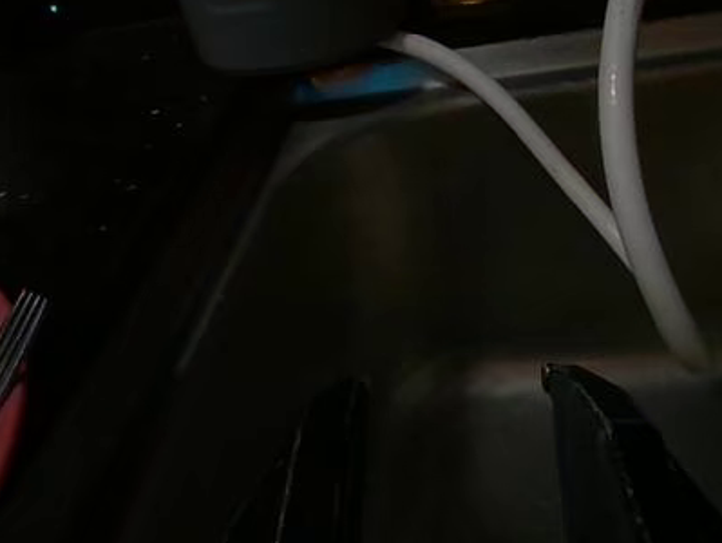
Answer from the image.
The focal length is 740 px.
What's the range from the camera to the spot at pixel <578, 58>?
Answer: Maybe 34.7 cm.
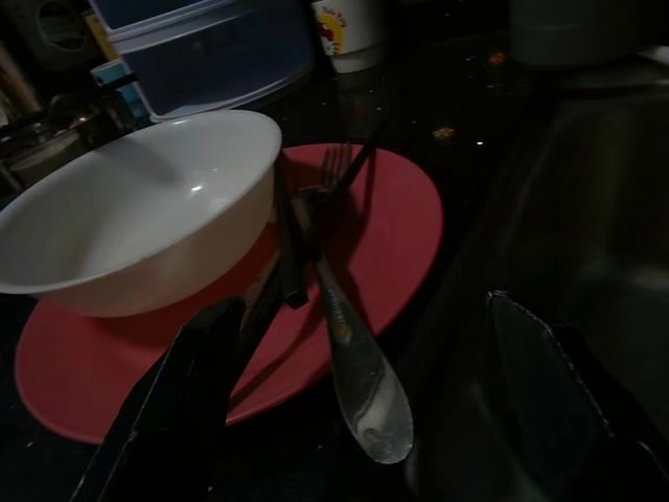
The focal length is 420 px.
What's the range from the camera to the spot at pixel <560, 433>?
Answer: Maybe 7.8 cm.
